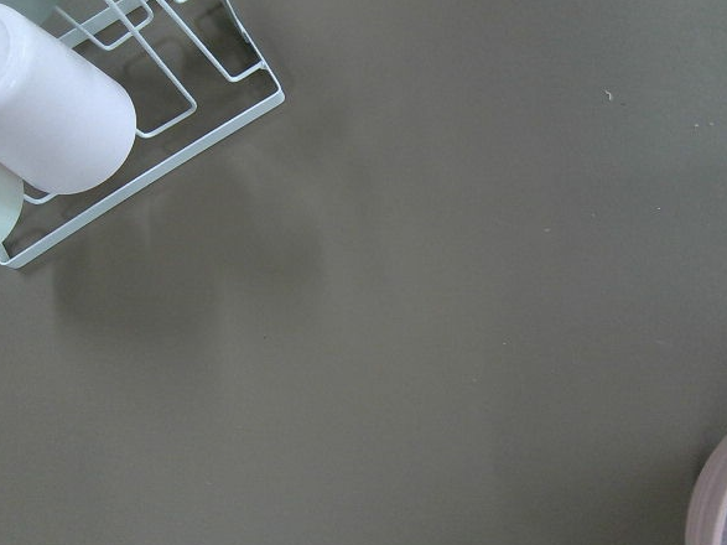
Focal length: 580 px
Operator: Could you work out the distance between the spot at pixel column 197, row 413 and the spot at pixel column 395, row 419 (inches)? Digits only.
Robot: 5.1
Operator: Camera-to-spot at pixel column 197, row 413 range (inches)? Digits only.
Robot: 14.8
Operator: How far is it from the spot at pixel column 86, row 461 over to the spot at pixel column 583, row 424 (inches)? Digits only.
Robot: 12.6
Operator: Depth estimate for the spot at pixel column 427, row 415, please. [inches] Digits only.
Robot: 14.4
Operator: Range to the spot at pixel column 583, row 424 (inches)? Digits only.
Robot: 14.1
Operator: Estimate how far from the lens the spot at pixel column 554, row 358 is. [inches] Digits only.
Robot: 14.4
